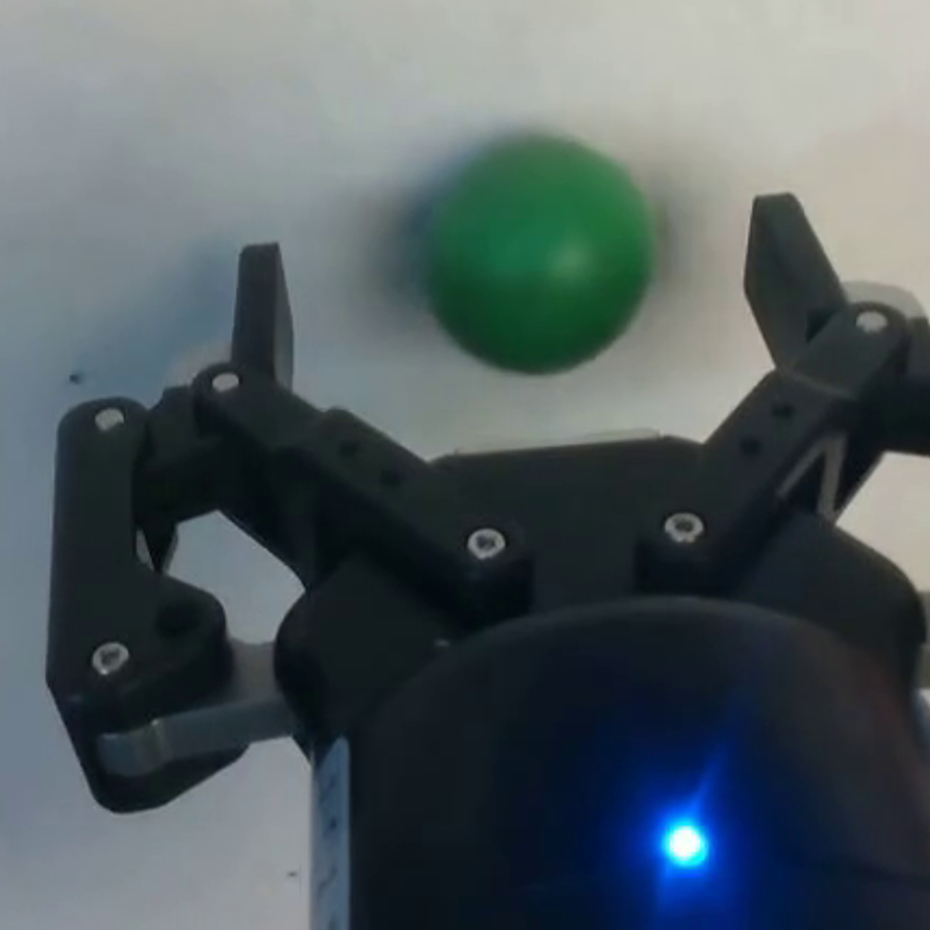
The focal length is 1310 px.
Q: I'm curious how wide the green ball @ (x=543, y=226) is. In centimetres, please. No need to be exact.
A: about 4cm
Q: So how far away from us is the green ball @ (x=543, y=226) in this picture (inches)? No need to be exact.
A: about 9in
